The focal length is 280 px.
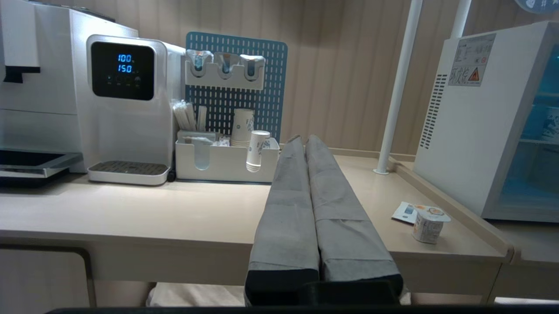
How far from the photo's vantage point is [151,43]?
66.1 cm

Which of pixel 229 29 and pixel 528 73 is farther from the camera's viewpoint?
pixel 229 29

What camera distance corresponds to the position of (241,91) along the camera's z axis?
33.80 inches

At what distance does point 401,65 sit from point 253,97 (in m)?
0.491

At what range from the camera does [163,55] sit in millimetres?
675

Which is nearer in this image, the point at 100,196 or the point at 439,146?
the point at 100,196

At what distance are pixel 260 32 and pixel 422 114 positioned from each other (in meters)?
0.739

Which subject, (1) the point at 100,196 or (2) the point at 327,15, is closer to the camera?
(1) the point at 100,196

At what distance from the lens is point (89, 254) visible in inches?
20.53

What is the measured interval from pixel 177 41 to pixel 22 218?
2.496ft

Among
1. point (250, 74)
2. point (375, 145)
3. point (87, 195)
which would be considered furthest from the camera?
point (375, 145)

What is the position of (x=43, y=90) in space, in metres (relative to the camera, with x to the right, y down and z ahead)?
(-0.560, -0.164, 0.670)

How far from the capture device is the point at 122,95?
2.217 ft

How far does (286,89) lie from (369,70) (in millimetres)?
334

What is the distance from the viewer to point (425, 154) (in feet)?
3.076

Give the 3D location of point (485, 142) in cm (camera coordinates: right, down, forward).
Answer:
(50.5, -4.4, 70.3)

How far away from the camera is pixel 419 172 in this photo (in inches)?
37.95

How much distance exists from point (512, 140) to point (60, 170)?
1034mm

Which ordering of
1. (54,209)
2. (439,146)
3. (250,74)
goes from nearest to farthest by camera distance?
(54,209) < (250,74) < (439,146)

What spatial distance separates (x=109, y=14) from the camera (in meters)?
1.012

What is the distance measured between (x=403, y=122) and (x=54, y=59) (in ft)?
3.853

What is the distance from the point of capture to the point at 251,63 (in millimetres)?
757

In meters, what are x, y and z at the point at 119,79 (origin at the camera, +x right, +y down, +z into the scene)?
(-0.379, -0.190, 0.670)
